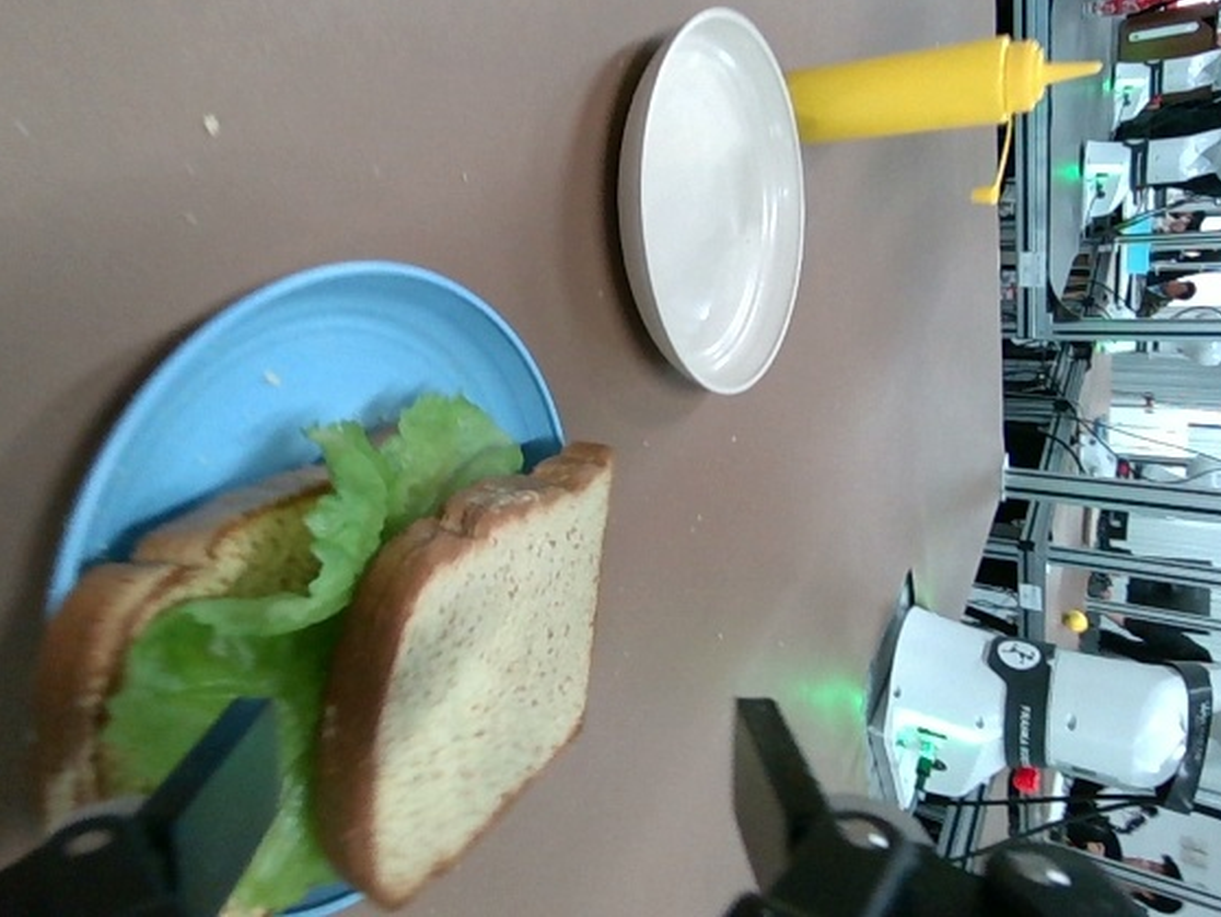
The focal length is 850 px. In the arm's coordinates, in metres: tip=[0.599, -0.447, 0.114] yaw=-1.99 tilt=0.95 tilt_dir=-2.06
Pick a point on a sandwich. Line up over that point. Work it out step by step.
Sandwich: pixel (394, 589)
Spot straight below the gripper: (285, 638)
Gap right in the image ≈ 0.022 m
Gap up in the image ≈ 0.009 m
Image right, in the arm's axes = (cos(yaw), sin(yaw)) = (cos(-1.99), sin(-1.99)) = (-0.407, -0.913)
Image up, in the arm's axes = (-sin(yaw), cos(yaw)) = (0.913, -0.407)
Move = gap right * image right + gap up * image up = 0.022 * (-0.407, -0.913) + 0.009 * (0.913, -0.407) = (-0.001, -0.024) m
Target = tip + move = (0.599, -0.447) + (-0.001, -0.024) = (0.598, -0.471) m
Length of the move = sqrt((-0.001)^2 + (-0.024)^2) = 0.024 m
Lined up already (within 0.02 m)? 0.024 >= 0.02, so no
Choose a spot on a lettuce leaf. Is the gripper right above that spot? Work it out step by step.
Lettuce leaf: pixel (211, 653)
Spot straight below the gripper: (285, 638)
Gap right in the image ≈ -0.017 m
Gap up in the image ≈ 0.001 m
Image right, in the arm's axes = (cos(yaw), sin(yaw)) = (cos(-1.99), sin(-1.99)) = (-0.407, -0.913)
Image up, in the arm's axes = (-sin(yaw), cos(yaw)) = (0.913, -0.407)
Move = gap right * image right + gap up * image up = -0.017 * (-0.407, -0.913) + 0.001 * (0.913, -0.407) = (0.008, 0.015) m
Target = tip + move = (0.599, -0.447) + (0.008, 0.015) = (0.607, -0.432) m
Length of the move = sqrt(0.008^2 + 0.015^2) = 0.017 m
Lined up (within 0.02 m)? 0.017 < 0.02, so yes
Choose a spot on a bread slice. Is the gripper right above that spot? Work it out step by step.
Bread slice: pixel (462, 655)
Spot straight below the gripper: (285, 638)
Gap right in the image ≈ 0.042 m
Gap up in the image ≈ -0.016 m
Image right, in the arm's axes = (cos(yaw), sin(yaw)) = (cos(-1.99), sin(-1.99)) = (-0.407, -0.913)
Image up, in the arm's axes = (-sin(yaw), cos(yaw)) = (0.913, -0.407)
Move = gap right * image right + gap up * image up = 0.042 * (-0.407, -0.913) + (-0.016) * (0.913, -0.407) = (-0.032, -0.032) m
Target = tip + move = (0.599, -0.447) + (-0.032, -0.032) = (0.567, -0.479) m
Length of the move = sqrt((-0.032)^2 + (-0.032)^2) = 0.045 m
Lined up (within 0.02 m)? 0.045 >= 0.02, so no
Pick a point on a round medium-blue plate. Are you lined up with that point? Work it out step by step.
Round medium-blue plate: pixel (342, 342)
Spot straight below the gripper: (285, 638)
Gap right in the image ≈ 0.060 m
Gap up in the image ≈ 0.066 m
Image right, in the arm's axes = (cos(yaw), sin(yaw)) = (cos(-1.99), sin(-1.99)) = (-0.407, -0.913)
Image up, in the arm's axes = (-sin(yaw), cos(yaw)) = (0.913, -0.407)
Move = gap right * image right + gap up * image up = 0.060 * (-0.407, -0.913) + 0.066 * (0.913, -0.407) = (0.036, -0.082) m
Target = tip + move = (0.599, -0.447) + (0.036, -0.082) = (0.635, -0.529) m
Length of the move = sqrt(0.036^2 + (-0.082)^2) = 0.090 m
Lined up (within 0.02 m)? 0.090 >= 0.02, so no
